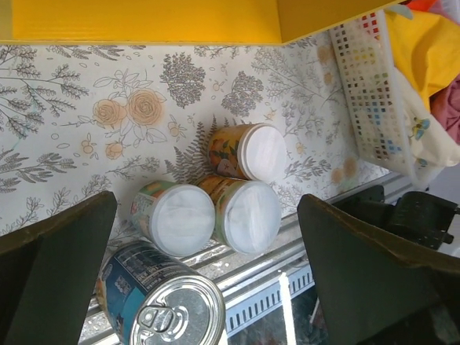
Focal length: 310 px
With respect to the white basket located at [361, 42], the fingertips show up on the left side of the frame.
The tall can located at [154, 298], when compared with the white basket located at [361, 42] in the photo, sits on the left.
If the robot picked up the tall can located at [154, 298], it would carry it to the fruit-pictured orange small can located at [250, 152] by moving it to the right in the frame.
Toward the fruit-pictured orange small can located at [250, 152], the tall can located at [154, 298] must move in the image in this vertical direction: up.
